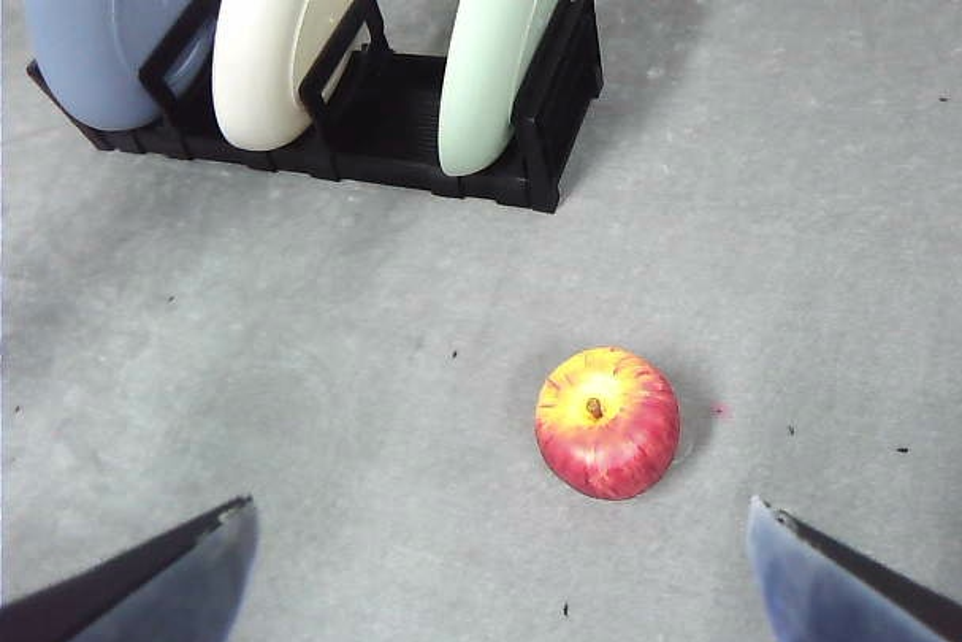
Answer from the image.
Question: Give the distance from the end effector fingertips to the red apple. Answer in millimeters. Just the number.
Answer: 201

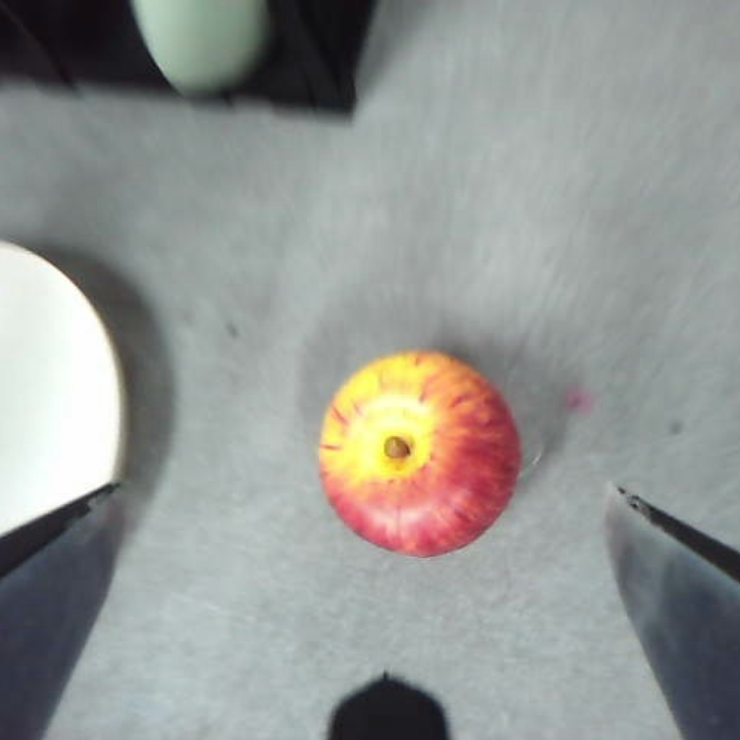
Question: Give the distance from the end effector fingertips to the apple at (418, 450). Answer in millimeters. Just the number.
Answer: 97

